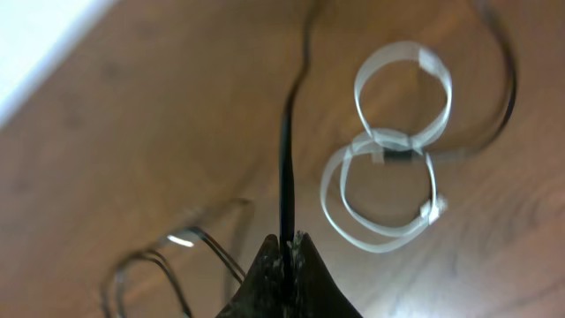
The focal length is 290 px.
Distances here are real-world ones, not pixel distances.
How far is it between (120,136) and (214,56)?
0.562 feet

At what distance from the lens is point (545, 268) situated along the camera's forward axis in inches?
10.67

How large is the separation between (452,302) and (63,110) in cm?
55.0

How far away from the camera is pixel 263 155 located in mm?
340

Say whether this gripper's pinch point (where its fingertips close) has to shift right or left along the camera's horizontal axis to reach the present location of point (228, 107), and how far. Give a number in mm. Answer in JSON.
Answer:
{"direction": "left", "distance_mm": 63}

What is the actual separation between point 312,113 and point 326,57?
0.064 m

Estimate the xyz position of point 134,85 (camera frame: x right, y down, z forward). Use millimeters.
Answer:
(-195, -98, 383)

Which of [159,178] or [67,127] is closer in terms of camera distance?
[159,178]

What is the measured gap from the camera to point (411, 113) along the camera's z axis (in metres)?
0.300

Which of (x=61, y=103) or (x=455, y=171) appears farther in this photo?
(x=61, y=103)

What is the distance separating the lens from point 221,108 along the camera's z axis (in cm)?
35.4

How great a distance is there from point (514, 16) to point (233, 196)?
1.142 feet

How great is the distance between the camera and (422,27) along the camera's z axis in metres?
0.298

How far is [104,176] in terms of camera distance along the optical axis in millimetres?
395

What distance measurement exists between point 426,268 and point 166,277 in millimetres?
313

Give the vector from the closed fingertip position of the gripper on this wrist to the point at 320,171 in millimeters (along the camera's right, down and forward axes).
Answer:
(45, -19, 229)

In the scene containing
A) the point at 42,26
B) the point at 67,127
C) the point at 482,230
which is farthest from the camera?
the point at 67,127

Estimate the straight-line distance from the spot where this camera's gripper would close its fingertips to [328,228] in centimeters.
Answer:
23.7

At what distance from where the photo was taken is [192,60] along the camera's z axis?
36.3 centimetres

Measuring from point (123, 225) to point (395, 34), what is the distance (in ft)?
1.356

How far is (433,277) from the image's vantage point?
295 mm

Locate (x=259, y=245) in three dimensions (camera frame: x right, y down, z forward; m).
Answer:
(-0.025, 0.104, 0.341)

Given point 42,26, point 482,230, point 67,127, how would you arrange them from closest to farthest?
point 482,230, point 42,26, point 67,127

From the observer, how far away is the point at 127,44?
1.265 feet

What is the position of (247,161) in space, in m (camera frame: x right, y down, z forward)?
(-0.039, 0.004, 0.345)

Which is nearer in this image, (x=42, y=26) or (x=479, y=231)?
(x=479, y=231)

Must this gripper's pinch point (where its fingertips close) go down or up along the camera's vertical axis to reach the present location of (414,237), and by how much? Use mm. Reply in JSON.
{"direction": "down", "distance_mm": 48}
